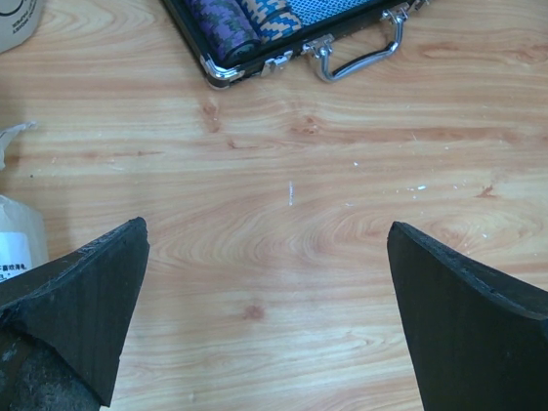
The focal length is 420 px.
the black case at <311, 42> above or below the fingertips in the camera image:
above
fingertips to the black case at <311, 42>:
26.2 centimeters
